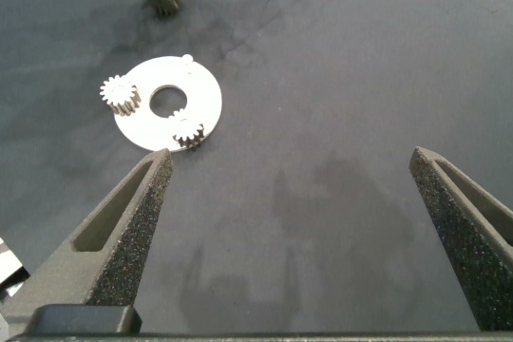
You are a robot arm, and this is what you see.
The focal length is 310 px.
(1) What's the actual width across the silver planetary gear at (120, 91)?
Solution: ~4.8cm.
